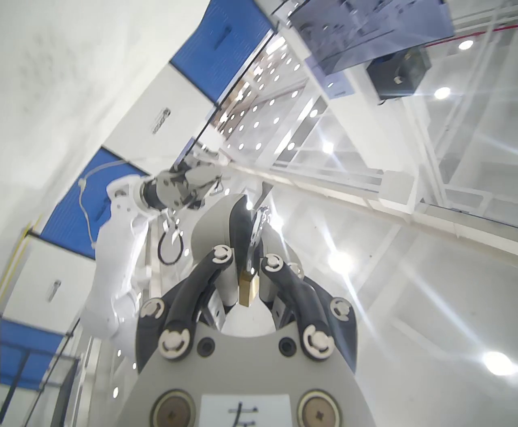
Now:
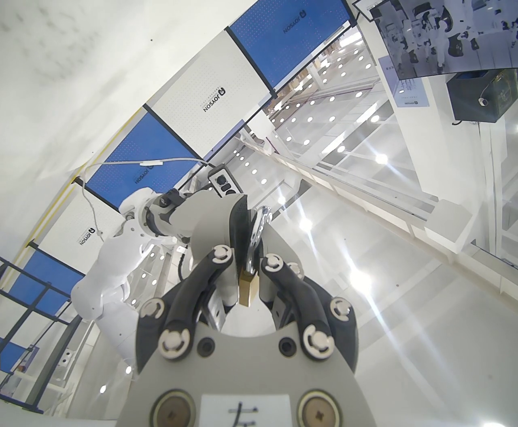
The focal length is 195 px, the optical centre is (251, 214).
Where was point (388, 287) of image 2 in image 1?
[363, 259]
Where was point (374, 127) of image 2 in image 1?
[314, 121]
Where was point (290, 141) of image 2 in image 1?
[243, 148]
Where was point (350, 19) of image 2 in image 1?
[272, 28]
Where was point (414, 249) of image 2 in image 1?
[375, 219]
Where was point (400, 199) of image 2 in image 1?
[352, 179]
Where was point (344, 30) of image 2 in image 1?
[269, 38]
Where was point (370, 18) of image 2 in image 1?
[289, 24]
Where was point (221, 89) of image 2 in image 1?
[166, 110]
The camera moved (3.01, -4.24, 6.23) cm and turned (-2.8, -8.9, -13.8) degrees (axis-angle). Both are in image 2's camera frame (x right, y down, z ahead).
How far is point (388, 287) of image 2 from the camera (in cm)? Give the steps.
Match in image 1: (363, 259)
Lens distortion: too large to triangulate
Estimated depth ≈ 423.3 cm
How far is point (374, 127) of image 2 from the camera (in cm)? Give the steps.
Match in image 1: (314, 121)
Lens distortion: small
Corrected for the turn = (314, 121) rotated by (2.8, 8.9, 13.8) degrees = (376, 125)
Shift in x = 376 − 374 = 2 px, too small to triangulate
Estimated depth ≈ 430.2 cm
